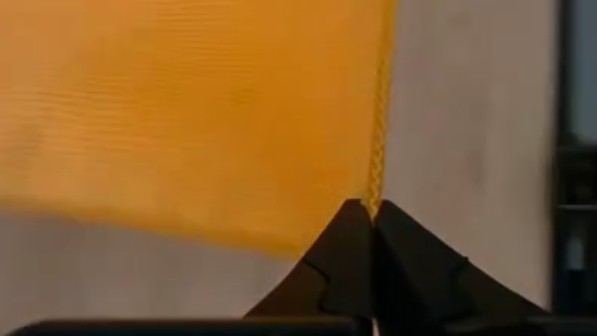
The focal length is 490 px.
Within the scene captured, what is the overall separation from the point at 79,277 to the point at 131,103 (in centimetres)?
9.6

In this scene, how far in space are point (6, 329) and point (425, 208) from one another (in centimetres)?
24.8

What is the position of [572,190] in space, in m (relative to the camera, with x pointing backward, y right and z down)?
(-0.334, 0.194, 0.016)

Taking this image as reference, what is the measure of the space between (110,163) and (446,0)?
257 millimetres

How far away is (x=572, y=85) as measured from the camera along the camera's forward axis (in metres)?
0.38

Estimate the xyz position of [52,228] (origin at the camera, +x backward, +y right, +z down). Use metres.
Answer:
(-0.265, -0.129, 0.031)

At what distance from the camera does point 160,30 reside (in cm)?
25.8

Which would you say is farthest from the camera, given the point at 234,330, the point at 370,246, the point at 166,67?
the point at 166,67

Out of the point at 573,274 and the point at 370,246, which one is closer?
the point at 370,246

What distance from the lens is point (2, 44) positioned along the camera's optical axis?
25.8cm

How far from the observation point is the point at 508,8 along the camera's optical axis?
1.200 ft

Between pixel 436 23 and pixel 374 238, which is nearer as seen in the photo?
pixel 374 238

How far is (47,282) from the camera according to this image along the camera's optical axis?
0.26m

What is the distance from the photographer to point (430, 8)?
0.35 metres

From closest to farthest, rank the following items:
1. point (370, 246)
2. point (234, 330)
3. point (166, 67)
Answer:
point (234, 330) < point (370, 246) < point (166, 67)

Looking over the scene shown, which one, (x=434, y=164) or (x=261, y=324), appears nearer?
(x=261, y=324)

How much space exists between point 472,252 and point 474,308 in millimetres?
293

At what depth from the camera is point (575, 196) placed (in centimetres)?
33.2

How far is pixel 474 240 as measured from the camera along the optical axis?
335mm

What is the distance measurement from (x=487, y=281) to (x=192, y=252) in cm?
23.4

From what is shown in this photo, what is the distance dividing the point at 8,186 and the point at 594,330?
0.28 metres

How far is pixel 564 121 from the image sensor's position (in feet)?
1.20

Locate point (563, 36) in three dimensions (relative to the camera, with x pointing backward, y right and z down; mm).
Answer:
(-377, 215, -106)
